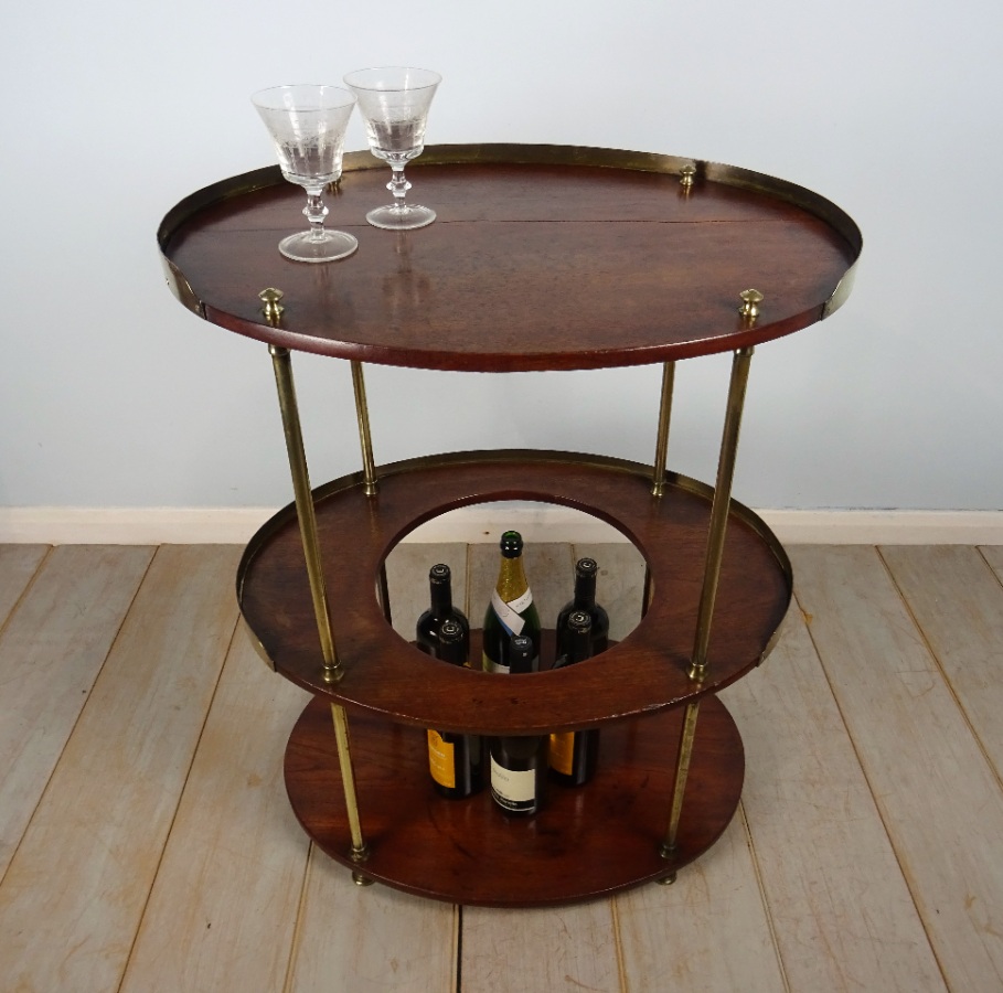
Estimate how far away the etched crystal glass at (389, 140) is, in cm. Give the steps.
Edges: (391, 66), (391, 230)
Actual size ~ 18.9 cm
Size in the image = 230 - 66 = 164 px
Focal length ~ 1000 px
Distance from the camera = focal length * actual size / size in the image = 1000 * 18.9 / 164 = 115.2 cm
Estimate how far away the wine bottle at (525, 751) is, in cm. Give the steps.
Edges: (518, 635), (518, 815)
Actual size ~ 25.5 cm
Size in the image = 815 - 635 = 180 px
Distance from the camera = focal length * actual size / size in the image = 1000 * 25.5 / 180 = 141.7 cm
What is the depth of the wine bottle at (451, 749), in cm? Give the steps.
Edges: (445, 620), (457, 797)
Actual size ~ 25.8 cm
Size in the image = sqrt((457 - 445)**2 + (797 - 620)**2) = 177 px
Distance from the camera = focal length * actual size / size in the image = 1000 * 25.8 / 177 = 145.8 cm
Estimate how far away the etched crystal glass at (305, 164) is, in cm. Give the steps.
Edges: (305, 84), (307, 263)
Actual size ~ 19.4 cm
Size in the image = sqrt((307 - 305)**2 + (263 - 84)**2) = 179 px
Distance from the camera = focal length * actual size / size in the image = 1000 * 19.4 / 179 = 108.4 cm
